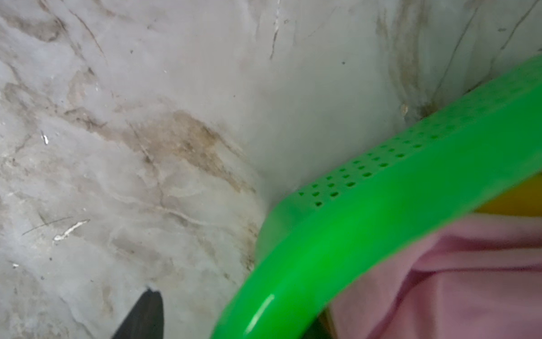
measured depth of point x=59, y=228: 0.141m
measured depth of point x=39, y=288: 0.146m
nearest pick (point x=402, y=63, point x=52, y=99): point x=52, y=99
